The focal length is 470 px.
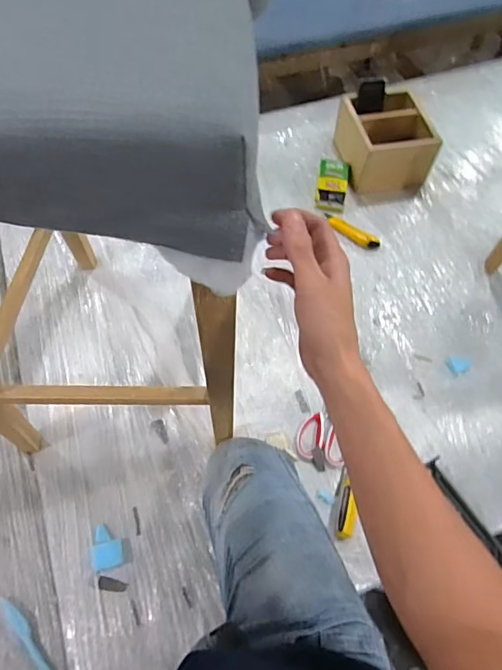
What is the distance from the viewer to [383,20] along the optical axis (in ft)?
5.16

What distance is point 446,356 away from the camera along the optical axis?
1.03 m

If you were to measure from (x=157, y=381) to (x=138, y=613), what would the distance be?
1.304 ft

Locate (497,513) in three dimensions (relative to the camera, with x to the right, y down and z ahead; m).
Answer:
(0.435, 0.315, 0.854)

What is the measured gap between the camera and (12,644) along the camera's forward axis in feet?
2.35

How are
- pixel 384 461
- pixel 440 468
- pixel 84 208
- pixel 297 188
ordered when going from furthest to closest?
pixel 297 188, pixel 440 468, pixel 384 461, pixel 84 208

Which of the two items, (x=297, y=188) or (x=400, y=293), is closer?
(x=400, y=293)

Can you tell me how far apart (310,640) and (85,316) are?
750 millimetres

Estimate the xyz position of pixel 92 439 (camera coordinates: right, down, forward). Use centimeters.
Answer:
(-29.6, 19.5, 87.8)

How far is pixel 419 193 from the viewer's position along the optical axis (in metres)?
1.28

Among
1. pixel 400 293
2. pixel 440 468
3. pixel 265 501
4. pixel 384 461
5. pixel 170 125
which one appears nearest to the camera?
pixel 170 125

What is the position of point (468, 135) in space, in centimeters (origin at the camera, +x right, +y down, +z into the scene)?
(63.6, -58.4, 141.5)

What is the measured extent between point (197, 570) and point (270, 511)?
0.812ft

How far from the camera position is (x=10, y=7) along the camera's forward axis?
1.032 feet

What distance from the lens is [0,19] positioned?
1.013ft

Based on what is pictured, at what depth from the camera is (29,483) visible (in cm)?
83.4

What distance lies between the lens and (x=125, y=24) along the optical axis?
12.10 inches

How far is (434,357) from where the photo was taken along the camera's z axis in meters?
1.03

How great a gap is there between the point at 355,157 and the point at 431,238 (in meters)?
0.28

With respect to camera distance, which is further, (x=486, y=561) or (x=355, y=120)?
(x=355, y=120)

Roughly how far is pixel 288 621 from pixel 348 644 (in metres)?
0.07

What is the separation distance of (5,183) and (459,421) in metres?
0.90

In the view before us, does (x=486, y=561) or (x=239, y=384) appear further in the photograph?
(x=239, y=384)
